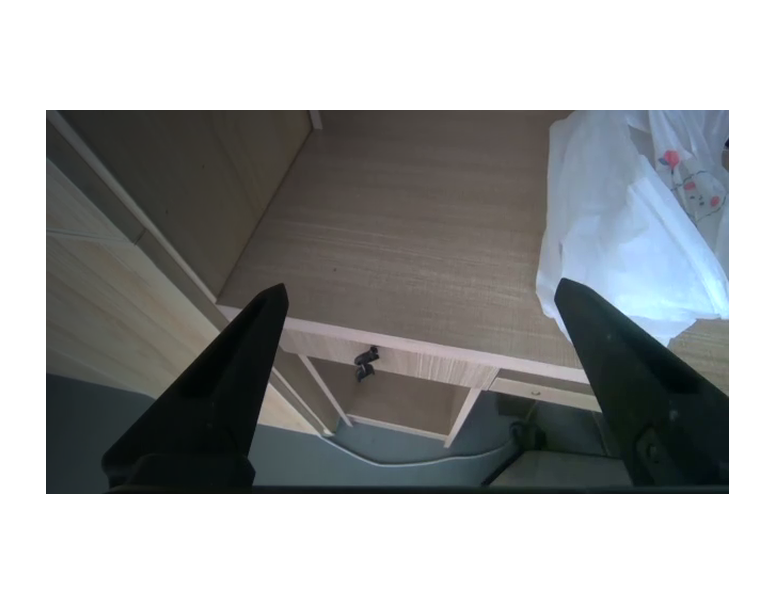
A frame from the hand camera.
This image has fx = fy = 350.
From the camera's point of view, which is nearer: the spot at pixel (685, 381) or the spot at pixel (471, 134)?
The spot at pixel (685, 381).

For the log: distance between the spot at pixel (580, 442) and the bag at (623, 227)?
796 millimetres.

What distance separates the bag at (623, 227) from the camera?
249 millimetres.

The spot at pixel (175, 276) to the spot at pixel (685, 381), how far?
346 millimetres.

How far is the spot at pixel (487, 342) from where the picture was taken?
324 millimetres.

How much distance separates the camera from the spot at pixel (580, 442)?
865 millimetres.

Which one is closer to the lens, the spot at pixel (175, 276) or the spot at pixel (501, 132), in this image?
The spot at pixel (175, 276).

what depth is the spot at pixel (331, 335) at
357 millimetres.

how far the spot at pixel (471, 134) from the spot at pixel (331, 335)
334 millimetres.

